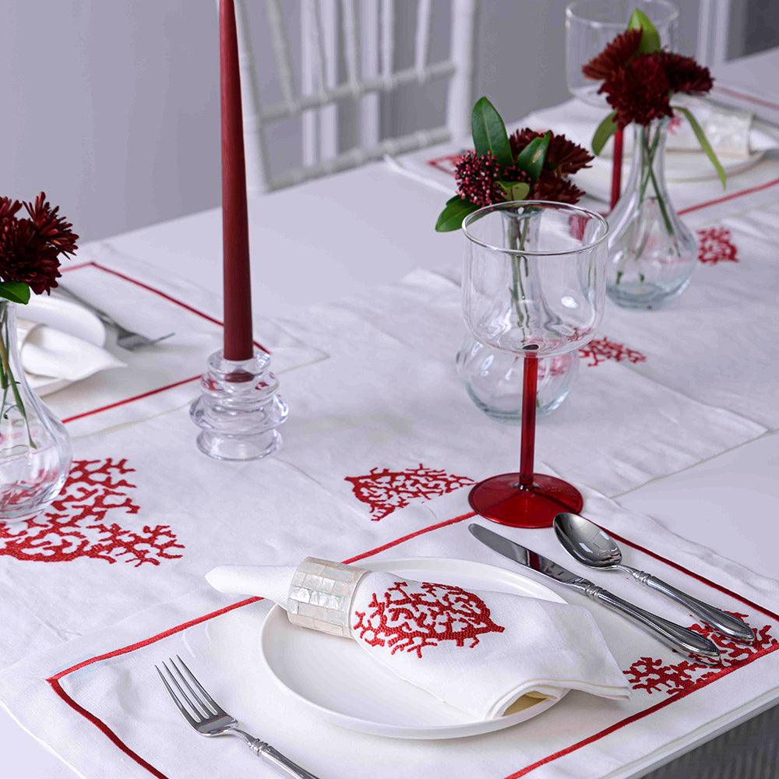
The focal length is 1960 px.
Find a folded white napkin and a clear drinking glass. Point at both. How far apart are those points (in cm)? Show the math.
Folded white napkin: pixel (442, 632), depth ≈ 105.7 cm
Clear drinking glass: pixel (533, 324), depth ≈ 123.7 cm
Offset across the image ≈ 18.3 cm
Depth offset = 123.7 − 105.7 = 18.0 cm
Distance = √(offset across the image² + depth offset²) = √(18.3² + 18.0²) = 25.7 cm
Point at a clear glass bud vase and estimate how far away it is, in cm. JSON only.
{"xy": [648, 230], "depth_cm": 150.2}
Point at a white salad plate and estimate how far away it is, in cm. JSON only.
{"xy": [371, 681], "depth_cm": 106.7}
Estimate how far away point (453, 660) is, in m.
1.043
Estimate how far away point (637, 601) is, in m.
1.146
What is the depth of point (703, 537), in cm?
122.5
